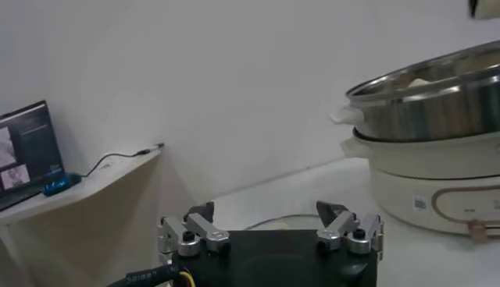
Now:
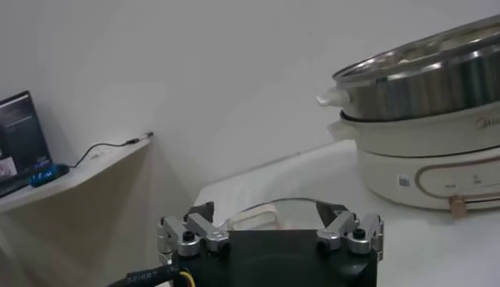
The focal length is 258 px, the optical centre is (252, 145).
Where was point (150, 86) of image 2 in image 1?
[162, 98]
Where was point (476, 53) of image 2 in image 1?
[495, 78]
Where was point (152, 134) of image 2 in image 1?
[163, 145]
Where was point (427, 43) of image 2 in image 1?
[442, 62]
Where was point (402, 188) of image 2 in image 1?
[418, 210]
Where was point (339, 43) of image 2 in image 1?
[351, 59]
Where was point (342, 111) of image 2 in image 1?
[355, 129]
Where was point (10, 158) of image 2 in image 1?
[24, 166]
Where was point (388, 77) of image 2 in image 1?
[404, 98]
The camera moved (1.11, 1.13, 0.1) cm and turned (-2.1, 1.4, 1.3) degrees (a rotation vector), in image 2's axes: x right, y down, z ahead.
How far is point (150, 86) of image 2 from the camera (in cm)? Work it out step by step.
Same point in image 1: (162, 98)
Lens distortion: small
Without the rotation = (162, 98) rotated by (2.1, -1.4, -1.3) degrees = (153, 90)
Parallax in y = 90 − 86 = 4 px, too small to triangulate
Estimated depth ≈ 75.2 cm
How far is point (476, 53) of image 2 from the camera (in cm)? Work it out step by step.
Same point in image 1: (495, 78)
Lens distortion: small
Without the rotation = (495, 78) rotated by (2.1, -1.4, -1.3) degrees = (484, 64)
Parallax in y = 64 − 53 = 11 px
Pixels from centre = 64 − 145 = -81 px
Depth = (focal length × move down − pixels from centre × move ahead) / parallax = (258 × 1.13 − (-81) × 0.1) / 11 = (291.54 − (-8.1)) / 11 = 299.64 / 11 = 27.2 cm
